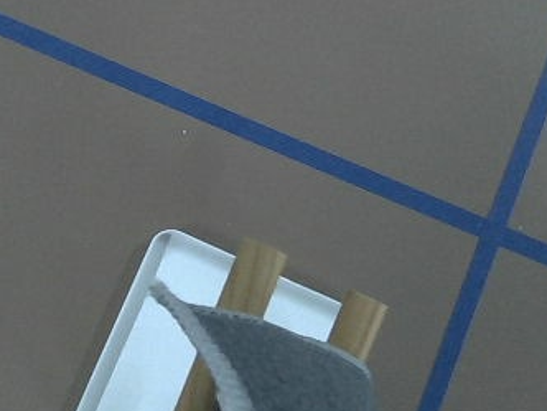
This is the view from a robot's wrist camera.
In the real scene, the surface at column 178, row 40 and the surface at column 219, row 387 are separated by 246 mm, point to point.
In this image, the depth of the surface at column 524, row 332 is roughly 388 mm.
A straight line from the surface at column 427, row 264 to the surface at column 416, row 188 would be 37 mm long.
